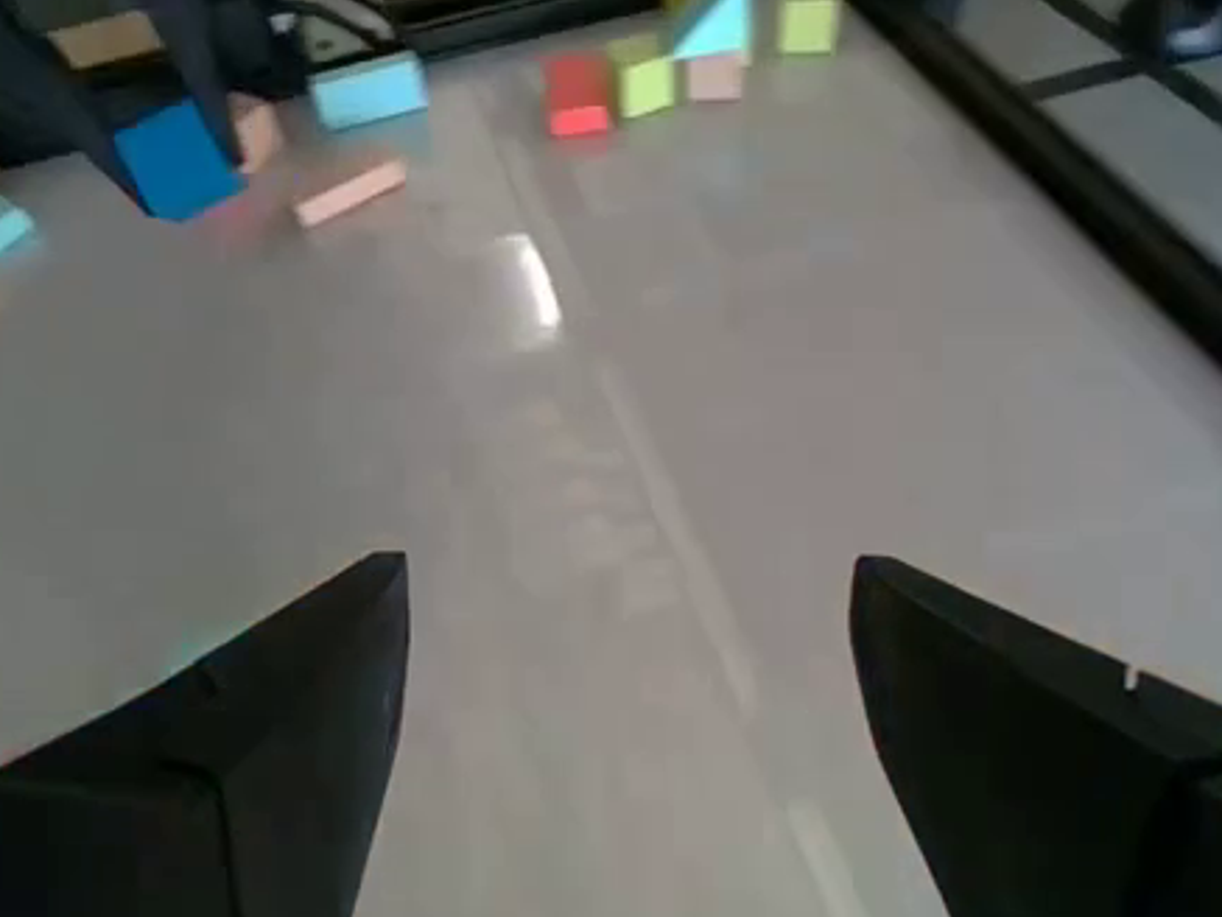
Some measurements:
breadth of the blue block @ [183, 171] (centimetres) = 2.9
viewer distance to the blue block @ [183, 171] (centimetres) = 30.4
